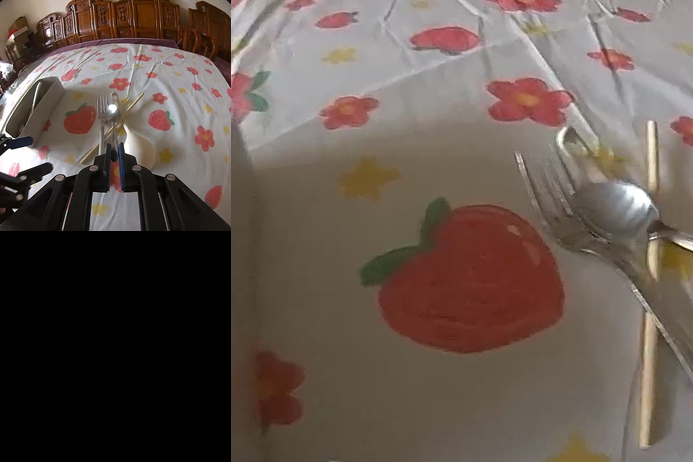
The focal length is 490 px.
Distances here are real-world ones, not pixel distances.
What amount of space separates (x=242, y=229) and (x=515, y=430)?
139 millimetres

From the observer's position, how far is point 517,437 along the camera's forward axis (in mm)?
160

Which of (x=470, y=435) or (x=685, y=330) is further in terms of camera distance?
(x=685, y=330)

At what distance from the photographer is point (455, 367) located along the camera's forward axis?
178 millimetres

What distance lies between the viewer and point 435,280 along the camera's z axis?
20.5 centimetres

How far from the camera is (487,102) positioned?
29.4cm

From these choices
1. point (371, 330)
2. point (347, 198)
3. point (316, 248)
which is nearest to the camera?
point (371, 330)

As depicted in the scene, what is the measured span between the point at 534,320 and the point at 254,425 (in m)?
0.115

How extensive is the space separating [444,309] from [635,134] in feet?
0.549

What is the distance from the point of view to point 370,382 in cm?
17.4

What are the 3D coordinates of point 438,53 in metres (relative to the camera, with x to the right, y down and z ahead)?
(-0.019, -0.128, 0.337)

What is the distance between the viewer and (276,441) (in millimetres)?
157

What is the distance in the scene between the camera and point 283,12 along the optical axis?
1.324 ft

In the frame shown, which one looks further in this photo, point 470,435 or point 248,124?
point 248,124

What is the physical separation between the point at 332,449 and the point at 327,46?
0.296 metres

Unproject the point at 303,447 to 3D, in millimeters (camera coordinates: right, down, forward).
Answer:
(-59, 74, 156)

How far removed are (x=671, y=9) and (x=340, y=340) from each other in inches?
18.08

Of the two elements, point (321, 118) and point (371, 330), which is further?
point (321, 118)

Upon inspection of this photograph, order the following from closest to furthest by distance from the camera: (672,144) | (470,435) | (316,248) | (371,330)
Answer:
(470,435) < (371,330) < (316,248) < (672,144)

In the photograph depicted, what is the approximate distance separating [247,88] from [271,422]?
0.795 ft

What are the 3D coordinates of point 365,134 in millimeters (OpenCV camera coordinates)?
(-54, -55, 271)

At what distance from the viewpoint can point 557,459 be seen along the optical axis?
0.506 ft

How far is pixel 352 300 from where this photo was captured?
7.79 inches
